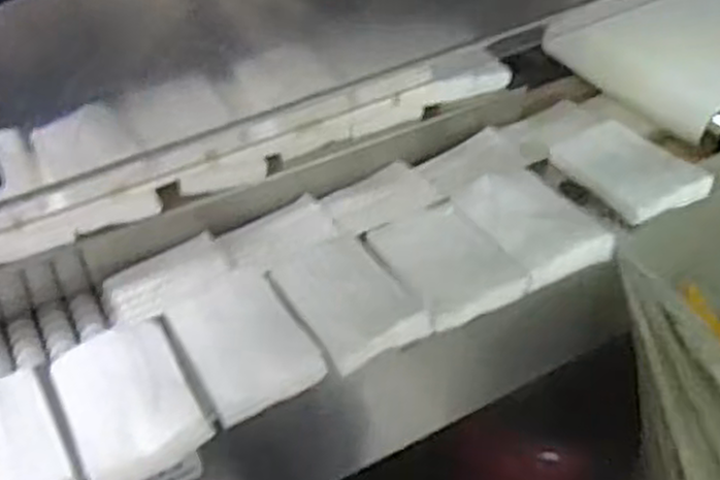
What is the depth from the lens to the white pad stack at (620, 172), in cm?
62.9
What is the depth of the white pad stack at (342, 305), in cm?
55.2
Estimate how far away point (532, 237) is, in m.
0.586
